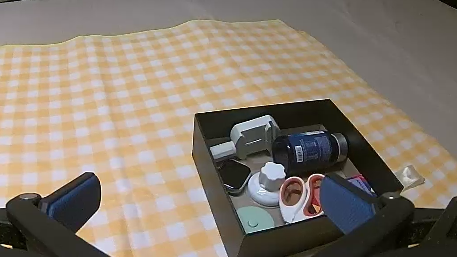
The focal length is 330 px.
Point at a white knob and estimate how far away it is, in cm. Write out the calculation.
Pixel: (271, 178)
Opposite edges: (265, 189), (278, 164)
Size in the image = sqrt((278 - 265)^2 + (189 - 164)^2) = 28 px
Real size: about 3.6 cm
Depth = focal length * real size / size in the image = 330 * 3.6 / 28 = 42.4 cm
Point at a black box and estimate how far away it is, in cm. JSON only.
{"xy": [244, 248], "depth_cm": 29.8}
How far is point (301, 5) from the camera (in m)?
1.07
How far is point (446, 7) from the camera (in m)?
1.23
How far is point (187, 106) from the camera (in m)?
0.56
